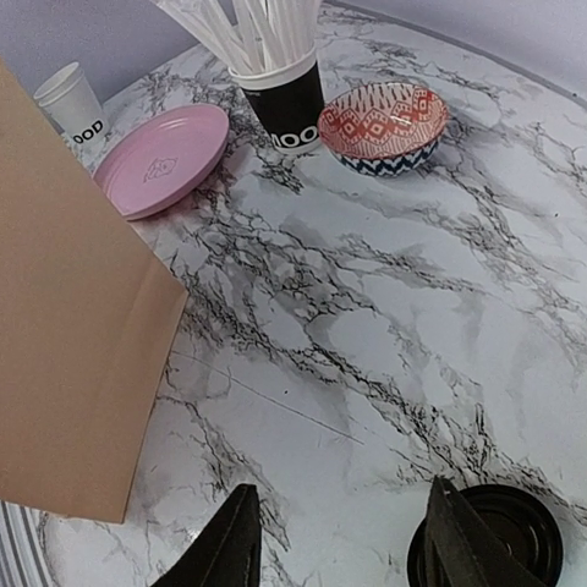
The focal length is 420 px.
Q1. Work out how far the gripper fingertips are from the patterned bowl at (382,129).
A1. 15.0 inches

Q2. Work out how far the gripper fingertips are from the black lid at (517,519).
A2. 6.7 inches

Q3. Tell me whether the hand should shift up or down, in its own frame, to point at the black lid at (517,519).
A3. down

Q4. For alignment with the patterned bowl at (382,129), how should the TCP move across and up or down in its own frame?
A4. 1.8 inches right / 2.3 inches up

